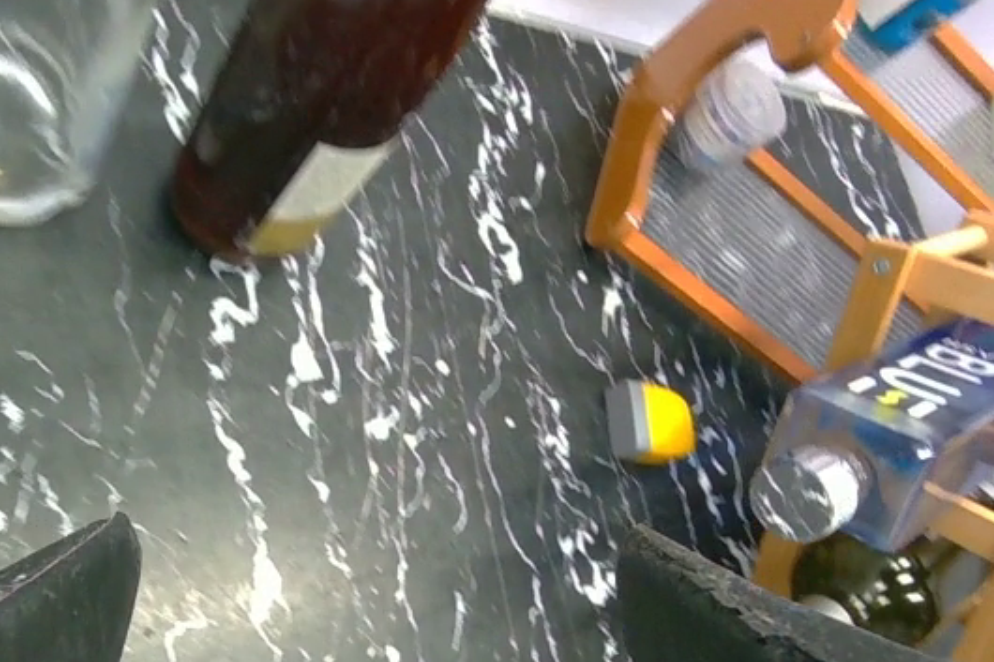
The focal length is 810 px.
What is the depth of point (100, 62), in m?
0.276
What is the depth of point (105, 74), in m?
0.283
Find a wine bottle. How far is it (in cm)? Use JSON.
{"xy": [346, 51], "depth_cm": 26.9}
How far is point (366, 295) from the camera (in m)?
0.422
